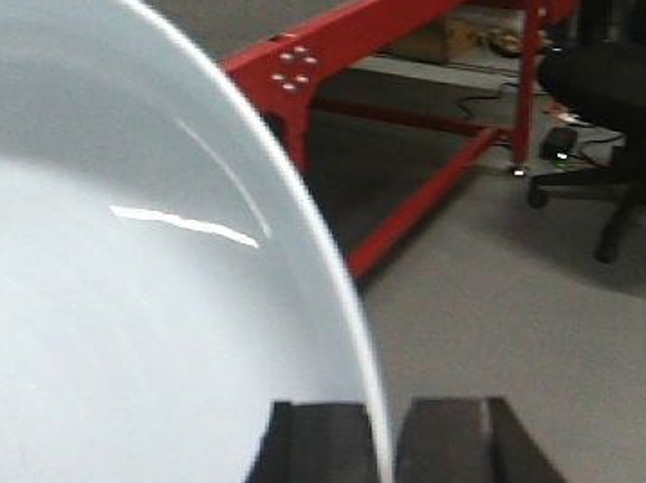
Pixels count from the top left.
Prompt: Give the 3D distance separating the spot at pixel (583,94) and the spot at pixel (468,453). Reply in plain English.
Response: Measured point to point, the spot at pixel (583,94) and the spot at pixel (468,453) are 2.145 m apart.

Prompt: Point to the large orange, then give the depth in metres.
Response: There isn't a large orange in this view.

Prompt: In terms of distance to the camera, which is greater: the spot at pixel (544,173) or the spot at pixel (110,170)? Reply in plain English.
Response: Checking the spot at pixel (544,173) against the spot at pixel (110,170), the farther from the camera turns out to be the spot at pixel (544,173).

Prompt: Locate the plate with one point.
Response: (40,355)

